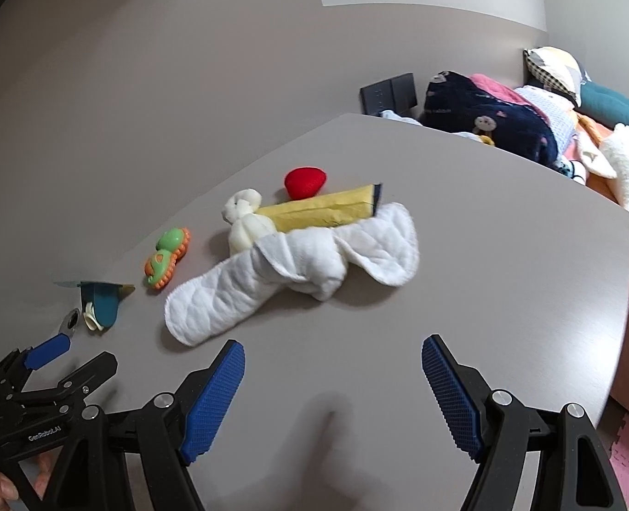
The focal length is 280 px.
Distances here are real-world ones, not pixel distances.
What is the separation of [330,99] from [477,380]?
493mm

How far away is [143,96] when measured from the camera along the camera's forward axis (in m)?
0.27

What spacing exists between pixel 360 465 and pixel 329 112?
1.657ft

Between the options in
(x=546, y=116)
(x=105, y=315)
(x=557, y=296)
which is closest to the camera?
(x=557, y=296)

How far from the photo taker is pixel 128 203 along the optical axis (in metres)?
0.32

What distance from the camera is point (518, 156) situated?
0.28 m

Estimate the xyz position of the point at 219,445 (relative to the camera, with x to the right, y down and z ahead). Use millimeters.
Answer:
(-66, 124, 148)

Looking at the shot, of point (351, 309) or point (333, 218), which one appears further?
point (333, 218)

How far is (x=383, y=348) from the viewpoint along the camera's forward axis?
17.1 centimetres

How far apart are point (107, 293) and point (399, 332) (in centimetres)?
30.2

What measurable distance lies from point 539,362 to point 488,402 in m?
0.11

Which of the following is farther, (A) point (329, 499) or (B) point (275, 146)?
(B) point (275, 146)

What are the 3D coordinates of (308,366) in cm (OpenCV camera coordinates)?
(-0.4, 7.3, 17.6)

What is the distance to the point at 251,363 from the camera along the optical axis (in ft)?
0.61

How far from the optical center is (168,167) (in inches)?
13.30

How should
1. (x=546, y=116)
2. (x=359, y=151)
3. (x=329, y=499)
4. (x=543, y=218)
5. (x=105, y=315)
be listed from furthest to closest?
(x=546, y=116) → (x=359, y=151) → (x=105, y=315) → (x=543, y=218) → (x=329, y=499)

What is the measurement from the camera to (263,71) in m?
0.35

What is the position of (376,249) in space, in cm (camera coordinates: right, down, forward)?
(4.5, -0.5, 20.2)

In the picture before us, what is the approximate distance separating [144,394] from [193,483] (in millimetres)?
92

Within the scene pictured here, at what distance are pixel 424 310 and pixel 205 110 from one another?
14.27 inches

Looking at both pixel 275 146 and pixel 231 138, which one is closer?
pixel 231 138

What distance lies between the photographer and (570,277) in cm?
15.7

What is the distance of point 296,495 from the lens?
0.387 ft
